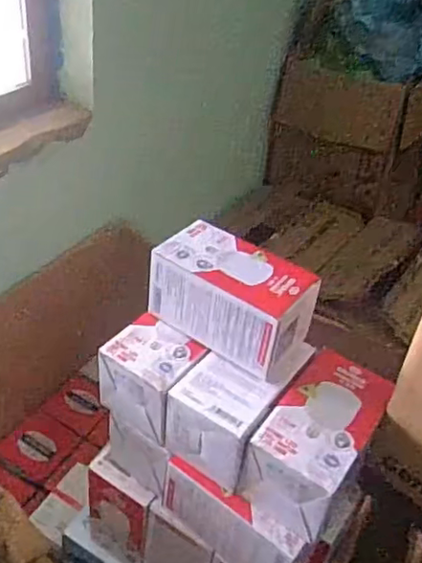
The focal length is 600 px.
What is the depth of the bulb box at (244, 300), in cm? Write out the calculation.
Endpoints: (151, 253), (307, 335)
Physical size ≈ 17.9 cm
Size in the image = sqrt((307 - 151)^2 + (335 - 253)^2) = 176 px
Depth = focal length * physical size / size in the image = 600 * 17.9 / 176 = 61.0 cm
